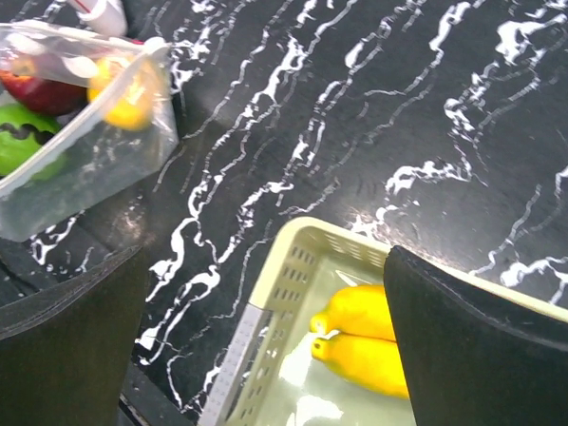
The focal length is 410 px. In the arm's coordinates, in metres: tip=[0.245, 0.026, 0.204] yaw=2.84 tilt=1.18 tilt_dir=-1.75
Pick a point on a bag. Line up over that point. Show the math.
Bag: pixel (44, 168)
Where the gripper would land: (333, 293)
Offset right in the image ~ -0.178 m
Offset up in the image ~ 0.080 m
Image right, in the arm's axes = (cos(yaw), sin(yaw)) = (cos(2.84), sin(2.84)) = (-0.955, 0.297)
Image up, in the arm's axes = (-sin(yaw), cos(yaw)) = (-0.297, -0.955)
Move = offset right * image right + offset up * image up = -0.178 * (-0.955, 0.297) + 0.080 * (-0.297, -0.955) = (0.146, -0.129) m
Goal = tip + move = (0.245, 0.026) + (0.146, -0.129) = (0.391, -0.103) m
Distance to move = sqrt(0.146**2 + (-0.129)**2) = 0.195 m
Lined up already (within 0.02 m)? 0.195 >= 0.02, so no
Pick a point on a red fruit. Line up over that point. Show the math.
Red fruit: pixel (47, 97)
Where the gripper would land: (333, 293)
Offset right in the image ~ -0.237 m
Offset up in the image ~ 0.172 m
Image right, in the arm's axes = (cos(yaw), sin(yaw)) = (cos(2.84), sin(2.84)) = (-0.955, 0.297)
Image up, in the arm's axes = (-sin(yaw), cos(yaw)) = (-0.297, -0.955)
Move = offset right * image right + offset up * image up = -0.237 * (-0.955, 0.297) + 0.172 * (-0.297, -0.955) = (0.175, -0.235) m
Goal = tip + move = (0.245, 0.026) + (0.175, -0.235) = (0.420, -0.209) m
Distance to move = sqrt(0.175**2 + (-0.235)**2) = 0.293 m
Lined up already (within 0.02 m)? 0.293 >= 0.02, so no
